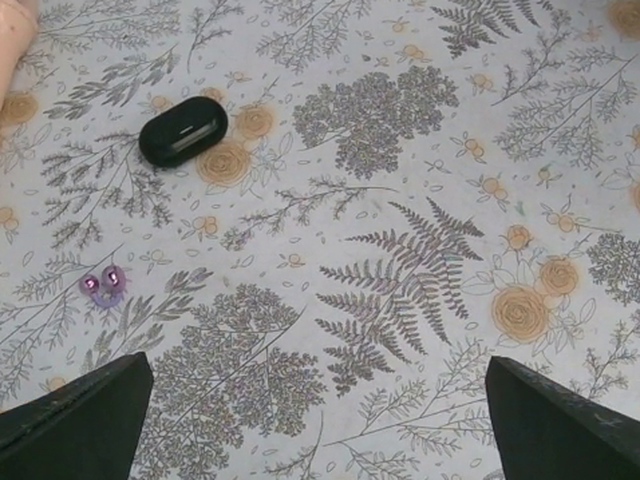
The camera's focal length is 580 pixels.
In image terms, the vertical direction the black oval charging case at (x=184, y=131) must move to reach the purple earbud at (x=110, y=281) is down.
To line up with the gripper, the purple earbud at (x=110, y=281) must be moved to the right in this image.
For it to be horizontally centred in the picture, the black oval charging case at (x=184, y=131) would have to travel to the right.
